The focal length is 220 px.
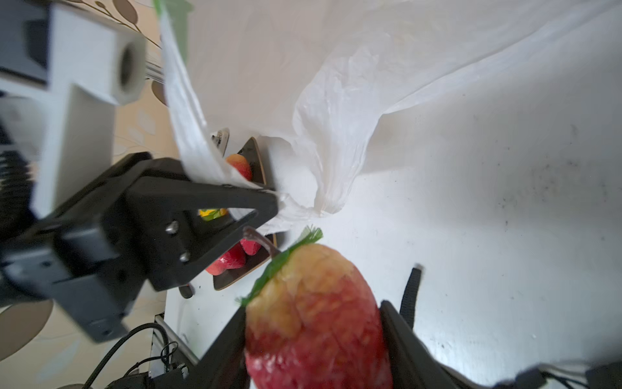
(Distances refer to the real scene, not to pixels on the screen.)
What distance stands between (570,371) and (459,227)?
3.79 inches

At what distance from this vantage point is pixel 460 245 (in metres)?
0.178

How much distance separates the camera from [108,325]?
11.2 cm

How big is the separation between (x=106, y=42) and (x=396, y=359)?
0.160 metres

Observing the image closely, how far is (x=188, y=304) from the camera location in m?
0.532

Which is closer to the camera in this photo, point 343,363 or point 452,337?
point 343,363

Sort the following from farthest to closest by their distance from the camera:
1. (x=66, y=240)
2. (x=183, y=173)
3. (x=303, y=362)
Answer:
(x=183, y=173) > (x=66, y=240) > (x=303, y=362)

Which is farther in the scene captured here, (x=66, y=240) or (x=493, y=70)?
(x=493, y=70)

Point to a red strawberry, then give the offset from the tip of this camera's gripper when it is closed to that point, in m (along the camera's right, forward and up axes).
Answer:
(313, 320), offset (0.000, -0.027, 0.012)

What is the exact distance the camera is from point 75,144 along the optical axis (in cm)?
10.5

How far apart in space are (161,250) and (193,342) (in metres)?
0.499

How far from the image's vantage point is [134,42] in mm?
106

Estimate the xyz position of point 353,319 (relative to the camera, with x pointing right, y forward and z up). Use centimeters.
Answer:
(1.2, 7.0, -3.9)

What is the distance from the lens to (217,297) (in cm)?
44.0

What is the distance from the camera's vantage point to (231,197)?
5.46 inches

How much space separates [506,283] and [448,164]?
9.3 centimetres

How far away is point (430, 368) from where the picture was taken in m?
0.061

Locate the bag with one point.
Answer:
[188,111]

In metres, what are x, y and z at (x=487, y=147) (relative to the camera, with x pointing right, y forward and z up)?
(0.135, 0.174, 0.031)
